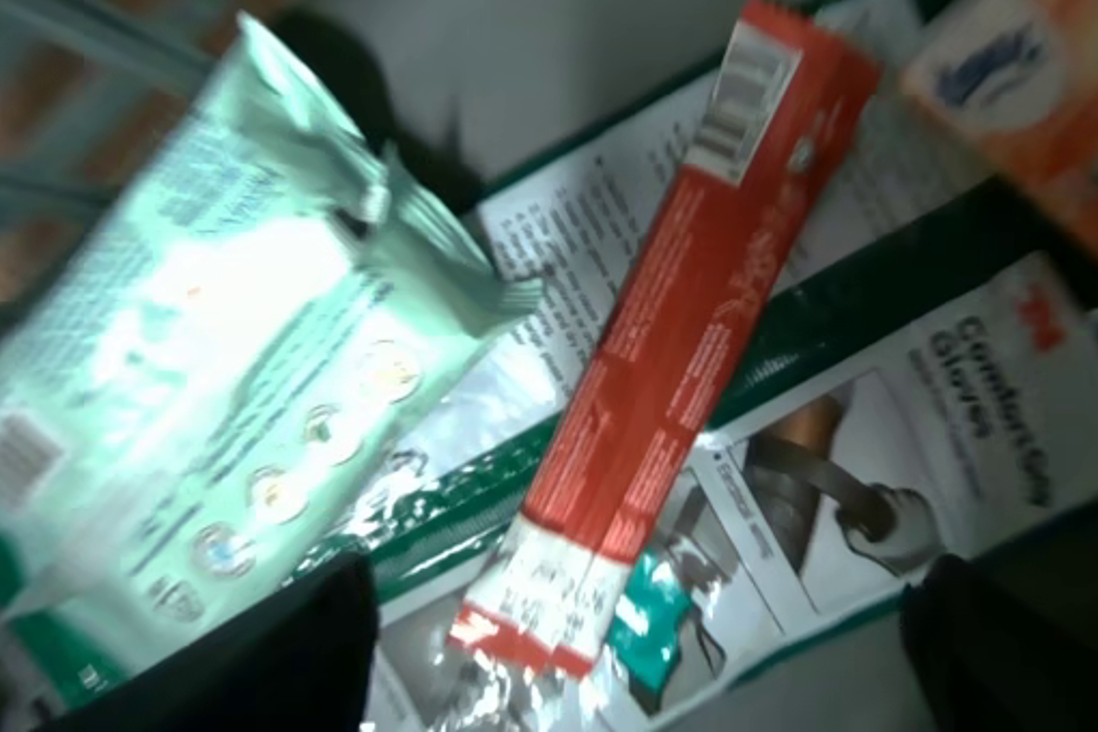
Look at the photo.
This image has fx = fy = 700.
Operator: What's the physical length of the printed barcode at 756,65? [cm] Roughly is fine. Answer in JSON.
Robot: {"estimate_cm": 3}
